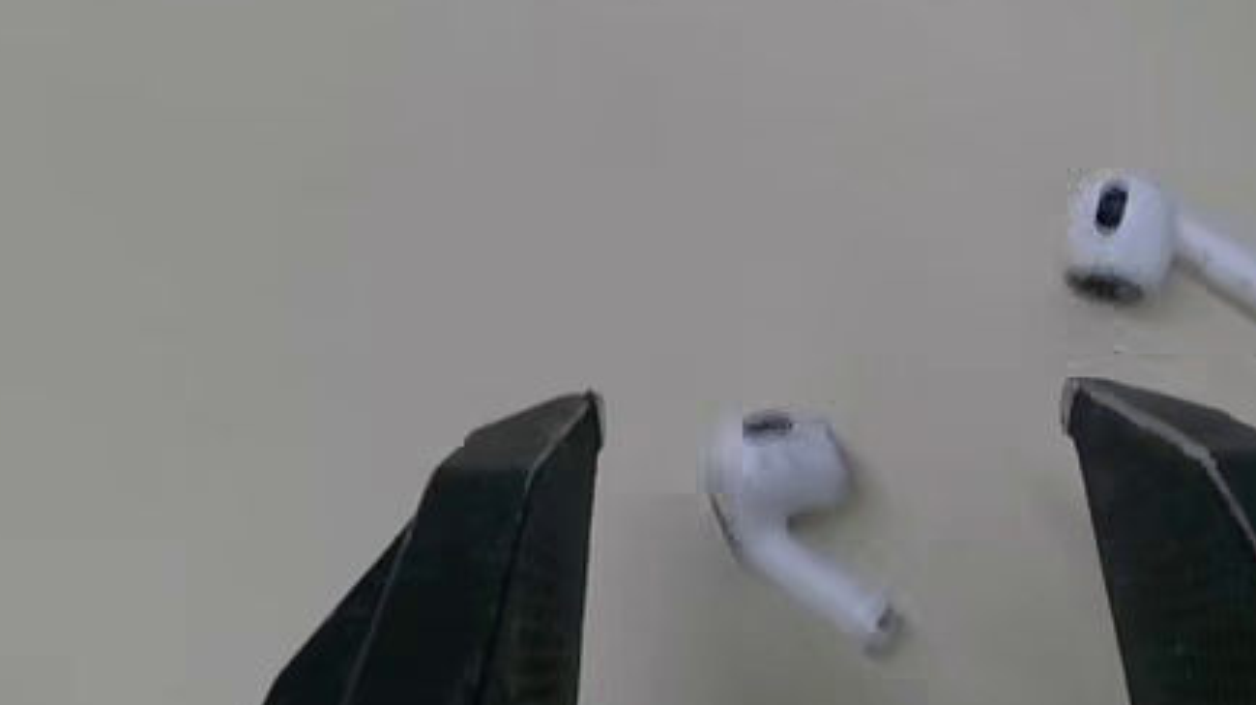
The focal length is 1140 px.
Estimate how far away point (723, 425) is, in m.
0.142
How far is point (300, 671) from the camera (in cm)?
6.6
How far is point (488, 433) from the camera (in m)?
0.090
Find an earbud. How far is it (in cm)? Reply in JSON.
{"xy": [1126, 233], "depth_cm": 14.1}
